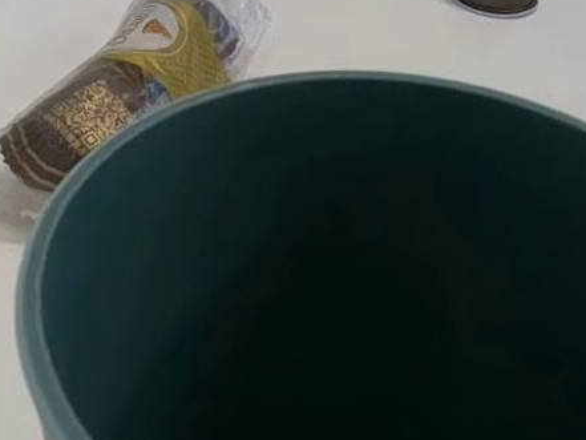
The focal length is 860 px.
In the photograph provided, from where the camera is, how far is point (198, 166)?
100 millimetres

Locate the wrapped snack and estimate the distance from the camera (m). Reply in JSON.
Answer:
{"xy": [113, 89], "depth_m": 0.233}

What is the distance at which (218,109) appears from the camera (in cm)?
9.8

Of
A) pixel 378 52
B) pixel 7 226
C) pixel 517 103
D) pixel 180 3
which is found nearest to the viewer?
pixel 517 103

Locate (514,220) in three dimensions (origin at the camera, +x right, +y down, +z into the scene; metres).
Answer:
(0.026, 0.000, 0.103)

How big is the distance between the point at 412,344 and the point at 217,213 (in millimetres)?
34

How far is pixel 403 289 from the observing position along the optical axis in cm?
11.5

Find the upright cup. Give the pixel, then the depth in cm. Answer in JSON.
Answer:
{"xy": [416, 415], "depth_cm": 12.4}

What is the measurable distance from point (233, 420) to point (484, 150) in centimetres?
5.6

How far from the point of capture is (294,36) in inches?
13.13

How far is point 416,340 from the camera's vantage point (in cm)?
11.8

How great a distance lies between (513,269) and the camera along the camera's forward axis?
4.17 inches

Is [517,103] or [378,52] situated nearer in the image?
[517,103]

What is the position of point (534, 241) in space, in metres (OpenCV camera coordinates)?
(0.028, 0.003, 0.103)

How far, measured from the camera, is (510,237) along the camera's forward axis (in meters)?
0.105

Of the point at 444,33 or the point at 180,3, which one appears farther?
the point at 444,33

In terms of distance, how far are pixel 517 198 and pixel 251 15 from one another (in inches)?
8.66

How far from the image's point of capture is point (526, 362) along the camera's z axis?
10.9cm
